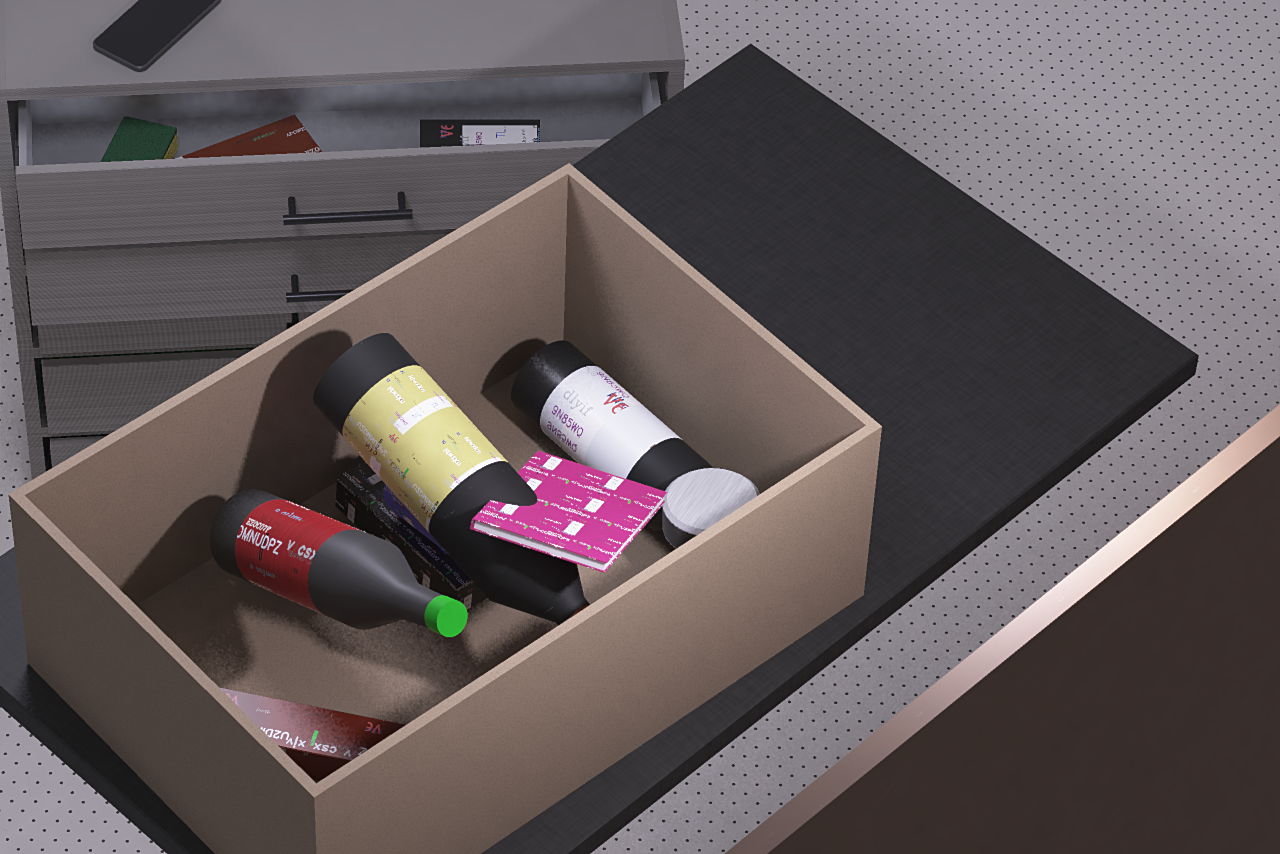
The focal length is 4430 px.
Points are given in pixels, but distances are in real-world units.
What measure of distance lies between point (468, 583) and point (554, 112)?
1117 millimetres

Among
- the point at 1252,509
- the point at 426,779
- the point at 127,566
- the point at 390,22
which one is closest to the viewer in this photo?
the point at 1252,509

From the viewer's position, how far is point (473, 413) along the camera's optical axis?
397.0 cm

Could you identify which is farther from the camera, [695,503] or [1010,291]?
[1010,291]

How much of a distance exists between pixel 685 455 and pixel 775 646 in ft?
0.618

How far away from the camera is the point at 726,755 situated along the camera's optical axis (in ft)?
16.112

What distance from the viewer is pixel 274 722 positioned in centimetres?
368.4

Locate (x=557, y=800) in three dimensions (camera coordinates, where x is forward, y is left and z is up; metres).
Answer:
(3.687, 0.069, -0.311)

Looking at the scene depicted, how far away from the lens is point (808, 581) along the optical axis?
3761 millimetres

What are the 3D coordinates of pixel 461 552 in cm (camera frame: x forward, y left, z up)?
(364.2, 14.7, -10.3)

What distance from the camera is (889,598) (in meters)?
3.848

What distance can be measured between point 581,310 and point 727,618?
400mm

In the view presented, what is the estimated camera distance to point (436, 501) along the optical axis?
3.647 m

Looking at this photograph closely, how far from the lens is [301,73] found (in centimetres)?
463.8

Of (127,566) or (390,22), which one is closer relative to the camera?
(127,566)

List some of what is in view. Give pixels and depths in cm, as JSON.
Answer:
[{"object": "bottle", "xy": [442, 473], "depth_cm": 364.6}]

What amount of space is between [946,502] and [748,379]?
24.1 centimetres

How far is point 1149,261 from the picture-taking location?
5.438 meters
